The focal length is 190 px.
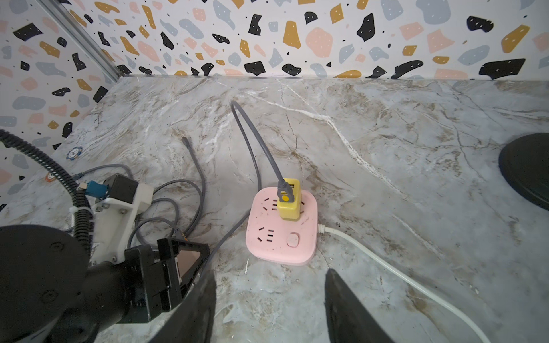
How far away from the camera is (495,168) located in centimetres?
27.6

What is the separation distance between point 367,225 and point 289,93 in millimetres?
310

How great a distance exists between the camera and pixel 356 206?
29.0cm

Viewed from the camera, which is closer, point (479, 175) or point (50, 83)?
point (479, 175)

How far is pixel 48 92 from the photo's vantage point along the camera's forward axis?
54.6 cm

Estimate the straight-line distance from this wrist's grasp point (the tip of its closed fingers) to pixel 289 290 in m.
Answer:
0.188

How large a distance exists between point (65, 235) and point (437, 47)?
0.568 metres

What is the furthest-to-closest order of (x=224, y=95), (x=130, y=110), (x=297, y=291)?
1. (x=130, y=110)
2. (x=224, y=95)
3. (x=297, y=291)

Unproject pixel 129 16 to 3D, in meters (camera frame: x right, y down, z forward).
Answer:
(-0.365, -0.372, 0.497)

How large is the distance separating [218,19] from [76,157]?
1.557 feet

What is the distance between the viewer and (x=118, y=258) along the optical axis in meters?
0.194

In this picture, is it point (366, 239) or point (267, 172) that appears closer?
point (366, 239)

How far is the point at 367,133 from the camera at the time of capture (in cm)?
35.0

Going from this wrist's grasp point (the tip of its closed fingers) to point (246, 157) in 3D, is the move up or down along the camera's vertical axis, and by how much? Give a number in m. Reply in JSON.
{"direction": "up", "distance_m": 0.074}

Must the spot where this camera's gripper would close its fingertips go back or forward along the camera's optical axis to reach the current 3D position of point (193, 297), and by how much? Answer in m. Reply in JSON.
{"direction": "back", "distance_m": 0.021}

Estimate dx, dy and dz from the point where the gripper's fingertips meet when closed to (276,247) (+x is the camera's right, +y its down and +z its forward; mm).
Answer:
(7, 44, 160)

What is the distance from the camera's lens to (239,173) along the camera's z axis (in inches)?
14.28

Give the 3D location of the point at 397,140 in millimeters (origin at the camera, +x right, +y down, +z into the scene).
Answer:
(219, -48, 330)

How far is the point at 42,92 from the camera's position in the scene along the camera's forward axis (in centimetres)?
53.4

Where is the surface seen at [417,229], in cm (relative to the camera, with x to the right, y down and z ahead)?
(19.8, 7.4, 25.9)

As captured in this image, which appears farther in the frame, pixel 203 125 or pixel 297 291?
pixel 203 125

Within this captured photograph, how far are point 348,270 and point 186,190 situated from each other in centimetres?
29.9

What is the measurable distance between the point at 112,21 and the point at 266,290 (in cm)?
72.8

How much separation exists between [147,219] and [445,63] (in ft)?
2.090

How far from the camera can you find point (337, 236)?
0.902 ft

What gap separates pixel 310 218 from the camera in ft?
0.870

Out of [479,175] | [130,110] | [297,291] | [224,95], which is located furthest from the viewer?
[130,110]
